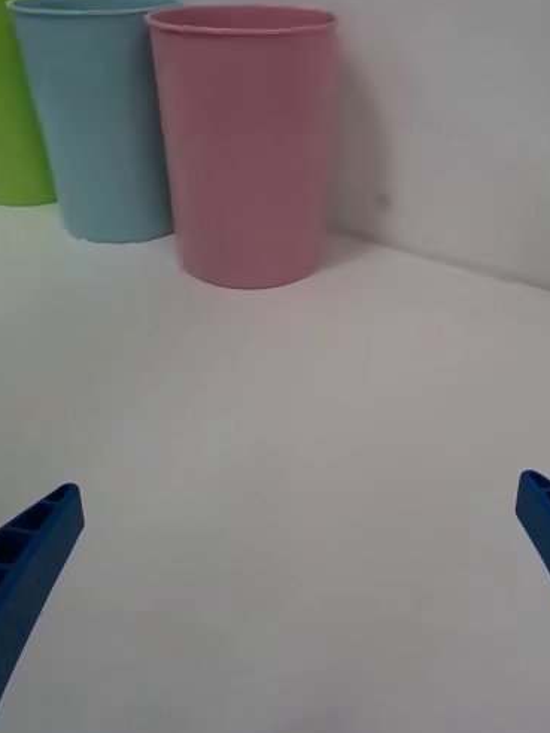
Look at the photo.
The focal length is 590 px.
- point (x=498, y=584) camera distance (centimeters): 31
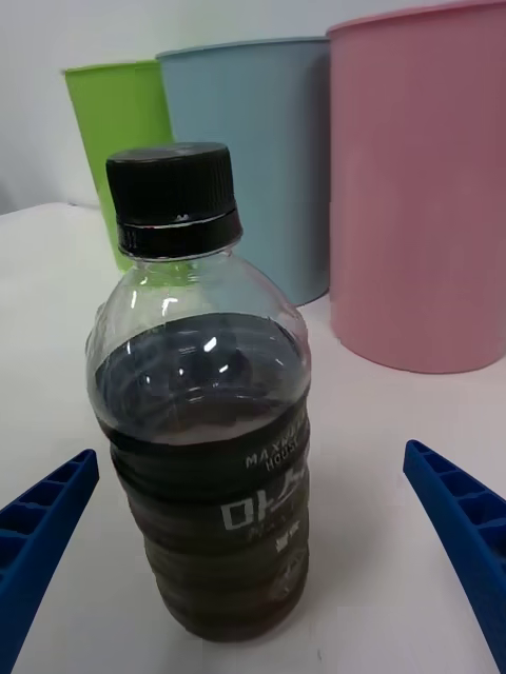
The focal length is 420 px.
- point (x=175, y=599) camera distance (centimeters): 16
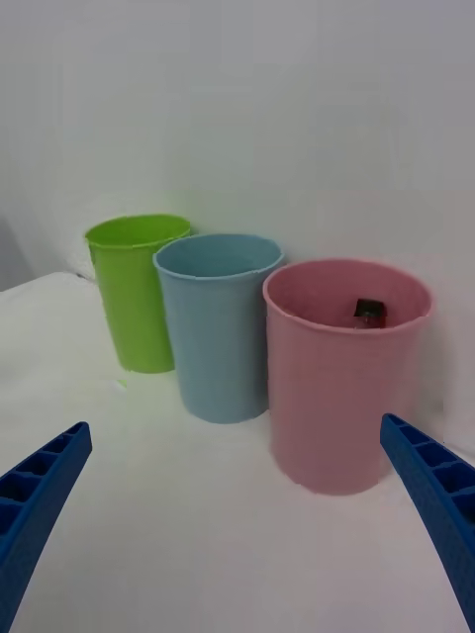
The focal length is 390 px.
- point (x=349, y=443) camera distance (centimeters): 39
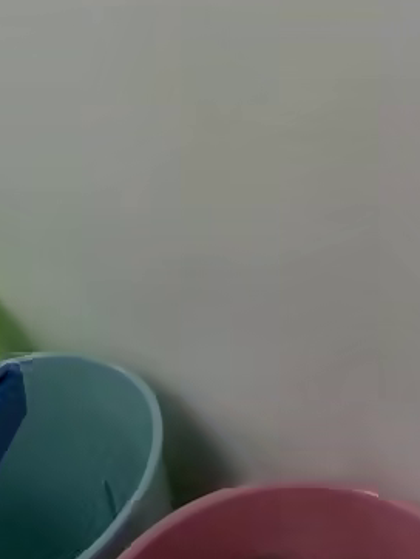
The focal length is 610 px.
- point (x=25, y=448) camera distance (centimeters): 38
